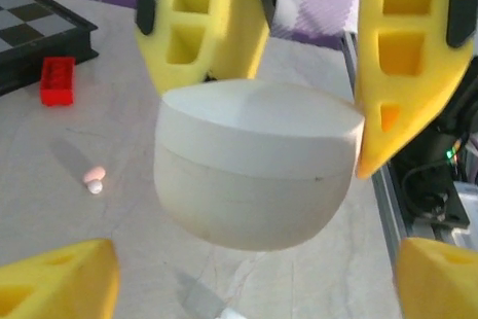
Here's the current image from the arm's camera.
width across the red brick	3.6 cm
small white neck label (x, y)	not in view
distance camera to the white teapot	not in view
